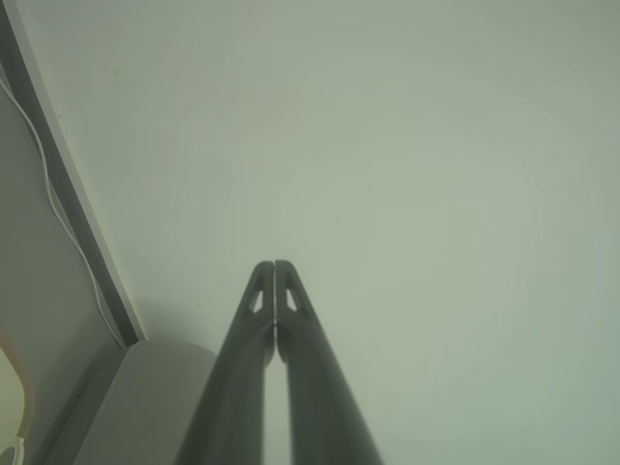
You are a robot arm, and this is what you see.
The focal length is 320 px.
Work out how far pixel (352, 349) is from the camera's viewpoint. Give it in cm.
Roughly 93 centimeters.
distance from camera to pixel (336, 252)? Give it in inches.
Pixel (336, 252) sits about 30 inches away.
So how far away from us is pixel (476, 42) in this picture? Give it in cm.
Somewhere near 58 centimeters.
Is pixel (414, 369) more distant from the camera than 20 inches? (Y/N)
Y
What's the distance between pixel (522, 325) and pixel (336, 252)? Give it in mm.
Around 565 millimeters, point to point.
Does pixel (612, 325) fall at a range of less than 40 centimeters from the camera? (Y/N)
N
